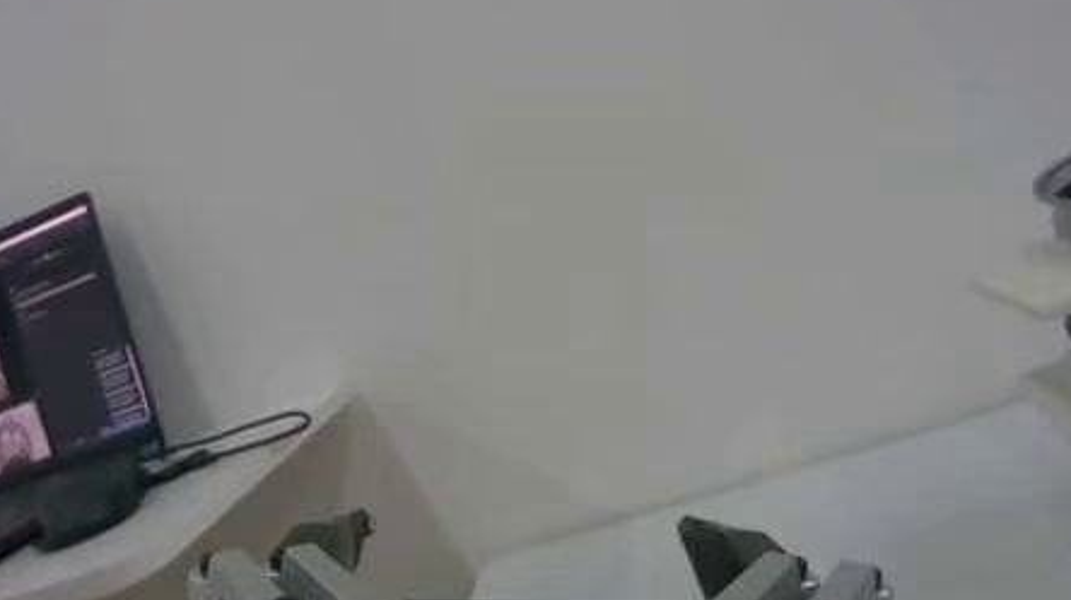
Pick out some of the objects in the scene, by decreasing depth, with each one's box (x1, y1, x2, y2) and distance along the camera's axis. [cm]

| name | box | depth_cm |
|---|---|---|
| black cable | [142, 410, 314, 487] | 64.8 |
| black power adapter | [36, 453, 142, 552] | 53.5 |

